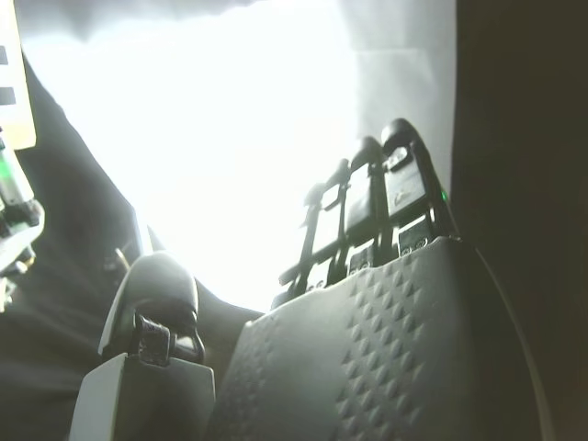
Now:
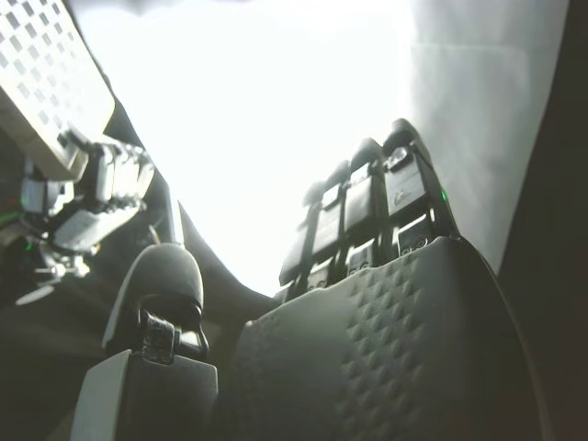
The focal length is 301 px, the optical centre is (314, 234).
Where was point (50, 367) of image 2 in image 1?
[29, 408]
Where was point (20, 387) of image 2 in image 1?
out of view
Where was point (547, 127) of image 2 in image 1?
[460, 117]
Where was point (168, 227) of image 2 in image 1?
[137, 250]
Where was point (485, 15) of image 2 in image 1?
[388, 22]
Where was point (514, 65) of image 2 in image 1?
[420, 64]
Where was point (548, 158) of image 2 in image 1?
[468, 145]
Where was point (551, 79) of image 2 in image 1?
[454, 73]
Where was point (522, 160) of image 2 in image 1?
[445, 149]
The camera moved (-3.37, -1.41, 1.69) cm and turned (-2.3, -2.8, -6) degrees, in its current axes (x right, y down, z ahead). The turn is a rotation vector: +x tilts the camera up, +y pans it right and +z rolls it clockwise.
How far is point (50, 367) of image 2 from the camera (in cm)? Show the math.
In image 1: (29, 408)
Lens distortion: too large to triangulate
Depth ≈ 79.7 cm
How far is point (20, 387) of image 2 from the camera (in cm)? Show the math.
In image 1: out of view, so can't triangulate
Depth ≈ 77.6 cm
